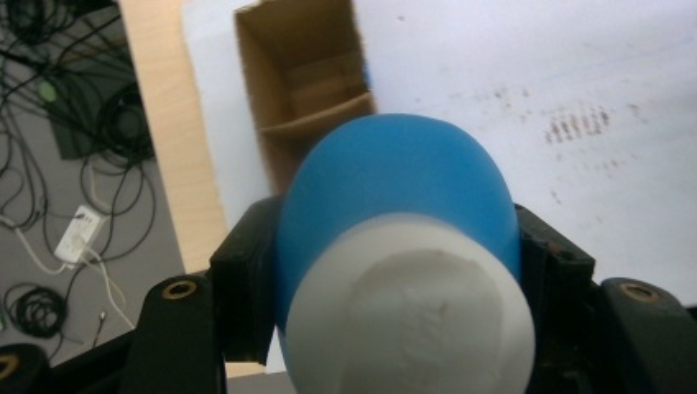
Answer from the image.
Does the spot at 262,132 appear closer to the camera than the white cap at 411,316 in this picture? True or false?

False

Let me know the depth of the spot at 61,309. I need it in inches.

Around 49.6 inches.

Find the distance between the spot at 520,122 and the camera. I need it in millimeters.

Looks like 428 millimeters.

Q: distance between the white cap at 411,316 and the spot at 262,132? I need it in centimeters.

26.1 centimeters or so.

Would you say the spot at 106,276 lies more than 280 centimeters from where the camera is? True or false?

False

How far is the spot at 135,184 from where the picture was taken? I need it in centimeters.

Somewhere near 118.5 centimeters.

